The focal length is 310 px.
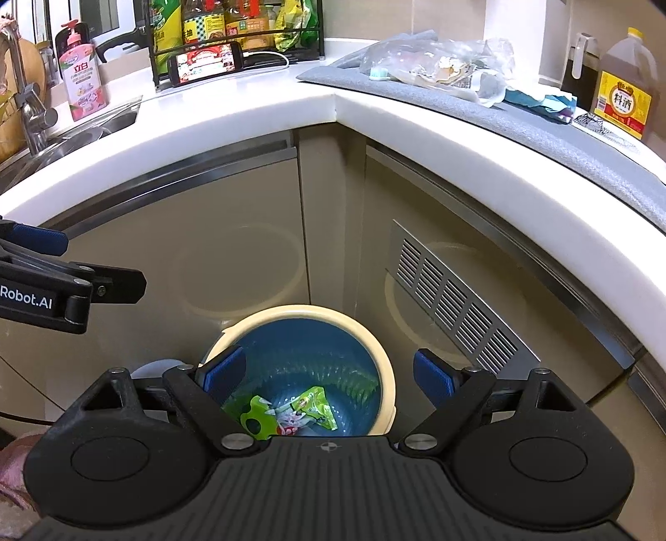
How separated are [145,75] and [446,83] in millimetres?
768

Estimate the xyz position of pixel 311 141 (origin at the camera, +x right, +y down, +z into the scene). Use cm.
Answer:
(-2.4, -17.0, 36.5)

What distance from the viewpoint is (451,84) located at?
26.8 centimetres

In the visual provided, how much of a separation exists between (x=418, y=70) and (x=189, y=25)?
1.768 ft

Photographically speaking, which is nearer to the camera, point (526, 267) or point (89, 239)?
point (526, 267)

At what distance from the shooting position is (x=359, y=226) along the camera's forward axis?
45.0cm

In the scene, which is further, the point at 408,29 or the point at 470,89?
the point at 408,29

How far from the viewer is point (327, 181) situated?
418 mm

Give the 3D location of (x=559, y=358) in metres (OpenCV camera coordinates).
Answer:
(0.193, 0.068, 0.205)

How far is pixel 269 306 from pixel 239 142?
288mm

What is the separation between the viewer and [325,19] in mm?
594

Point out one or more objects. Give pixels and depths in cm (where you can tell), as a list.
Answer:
- white L-shaped counter (258, 112): 29.8 cm
- grey mat (540, 129)
- cooking wine jug (624, 87)
- teal wrapper (540, 102): 29.5 cm

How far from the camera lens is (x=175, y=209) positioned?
32.5 centimetres

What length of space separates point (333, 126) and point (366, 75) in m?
0.084

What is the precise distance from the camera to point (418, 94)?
0.272 metres

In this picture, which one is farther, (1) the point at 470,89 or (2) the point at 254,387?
(2) the point at 254,387

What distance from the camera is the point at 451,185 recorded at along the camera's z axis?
0.258m

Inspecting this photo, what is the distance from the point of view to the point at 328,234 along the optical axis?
48.4 centimetres
